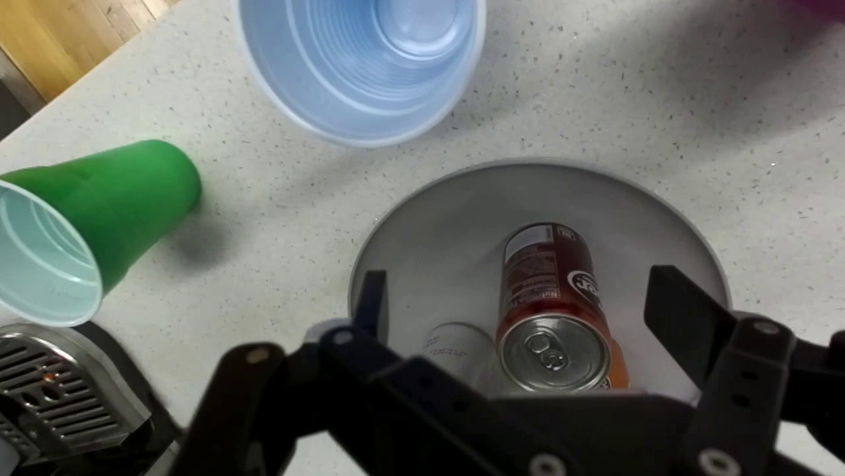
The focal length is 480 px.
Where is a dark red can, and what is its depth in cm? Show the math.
Location: (551, 277)
Edges: (496, 333), (599, 299)
Apparent size = sqrt((599 - 496)**2 + (333 - 299)**2) = 108 px
Real size ~ 5.6 cm
Depth = focal length * real size / apparent size = 480 * 5.6 / 108 = 24.9 cm
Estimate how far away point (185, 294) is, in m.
0.414
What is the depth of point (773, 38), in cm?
24.8
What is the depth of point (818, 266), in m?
0.300
